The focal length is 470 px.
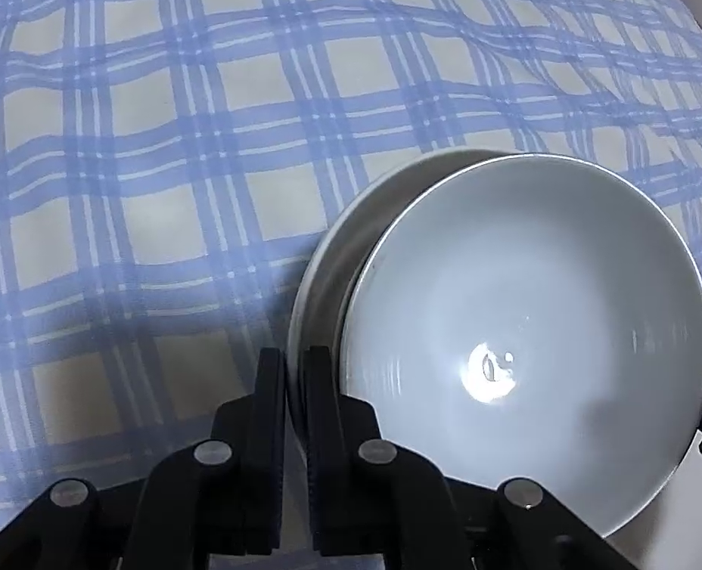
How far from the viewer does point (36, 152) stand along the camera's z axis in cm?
14.7

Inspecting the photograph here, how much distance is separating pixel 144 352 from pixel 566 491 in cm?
15.3

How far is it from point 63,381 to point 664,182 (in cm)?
34.3

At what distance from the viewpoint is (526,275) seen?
0.148m

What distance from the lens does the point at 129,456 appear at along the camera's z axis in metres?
0.137

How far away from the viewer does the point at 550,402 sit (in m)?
0.152

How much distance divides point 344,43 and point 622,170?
18.0 cm

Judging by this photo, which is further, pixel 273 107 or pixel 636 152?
pixel 636 152

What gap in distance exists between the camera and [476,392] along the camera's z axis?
0.149m

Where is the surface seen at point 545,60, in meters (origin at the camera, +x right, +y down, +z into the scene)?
(0.125, -0.136, 0.250)

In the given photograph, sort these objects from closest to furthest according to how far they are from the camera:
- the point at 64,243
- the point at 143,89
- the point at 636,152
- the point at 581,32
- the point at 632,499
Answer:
the point at 632,499, the point at 64,243, the point at 143,89, the point at 636,152, the point at 581,32

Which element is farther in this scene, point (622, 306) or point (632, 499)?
point (622, 306)

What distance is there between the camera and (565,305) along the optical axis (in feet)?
0.498

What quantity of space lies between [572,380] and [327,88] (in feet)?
0.506

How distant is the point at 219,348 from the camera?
0.156 m

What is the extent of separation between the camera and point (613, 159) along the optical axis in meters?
0.240

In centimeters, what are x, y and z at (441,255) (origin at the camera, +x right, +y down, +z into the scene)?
(2.6, -0.8, 13.5)

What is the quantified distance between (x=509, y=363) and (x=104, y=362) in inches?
5.39

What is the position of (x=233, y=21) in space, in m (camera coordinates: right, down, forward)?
(-0.052, -0.121, 0.185)

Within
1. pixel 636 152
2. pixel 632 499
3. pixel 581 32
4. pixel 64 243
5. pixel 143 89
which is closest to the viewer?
pixel 632 499

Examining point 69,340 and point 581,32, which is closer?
point 69,340

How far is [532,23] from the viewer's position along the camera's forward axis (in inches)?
10.20

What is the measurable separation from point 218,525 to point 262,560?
9.5cm
